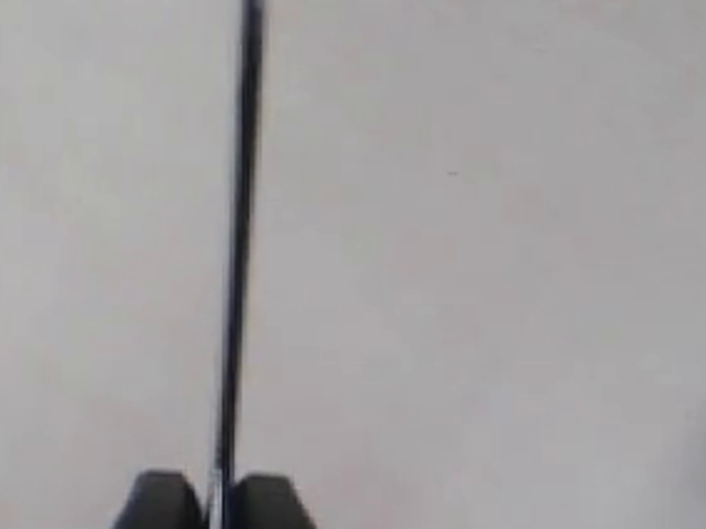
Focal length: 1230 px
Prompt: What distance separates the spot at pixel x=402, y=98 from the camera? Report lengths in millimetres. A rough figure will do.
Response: 238 mm

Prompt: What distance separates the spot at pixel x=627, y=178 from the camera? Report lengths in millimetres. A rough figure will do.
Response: 213 mm

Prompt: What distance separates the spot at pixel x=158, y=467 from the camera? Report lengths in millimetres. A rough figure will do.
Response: 272 mm

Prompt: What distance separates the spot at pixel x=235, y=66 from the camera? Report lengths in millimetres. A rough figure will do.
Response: 261 mm

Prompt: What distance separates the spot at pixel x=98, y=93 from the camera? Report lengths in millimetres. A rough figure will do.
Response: 285 mm

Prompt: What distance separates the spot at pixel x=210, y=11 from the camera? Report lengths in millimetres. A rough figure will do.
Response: 266 mm

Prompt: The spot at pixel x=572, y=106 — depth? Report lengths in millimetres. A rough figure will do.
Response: 219 mm

